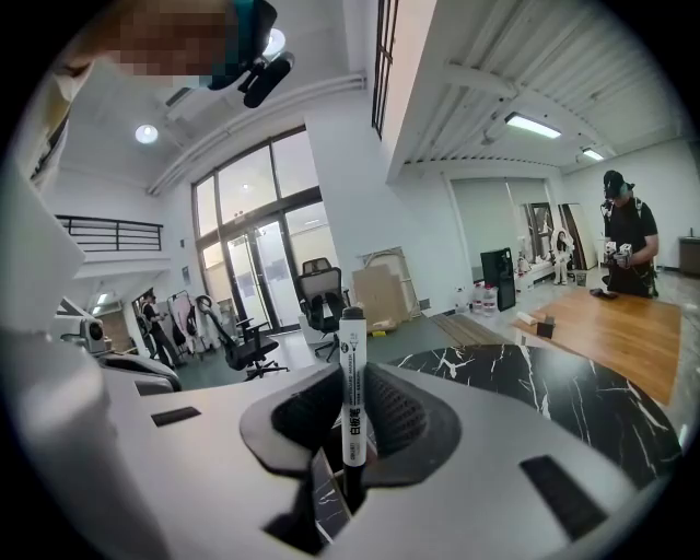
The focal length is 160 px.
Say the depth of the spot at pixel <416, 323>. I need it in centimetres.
around 272.8 centimetres
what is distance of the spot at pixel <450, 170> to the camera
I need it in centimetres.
around 282.9 centimetres
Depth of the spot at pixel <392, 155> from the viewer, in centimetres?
around 209.6 centimetres
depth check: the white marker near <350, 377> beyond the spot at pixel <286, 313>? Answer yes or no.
no
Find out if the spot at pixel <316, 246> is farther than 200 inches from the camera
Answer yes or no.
no
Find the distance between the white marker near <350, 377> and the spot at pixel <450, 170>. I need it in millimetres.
around 4175 millimetres
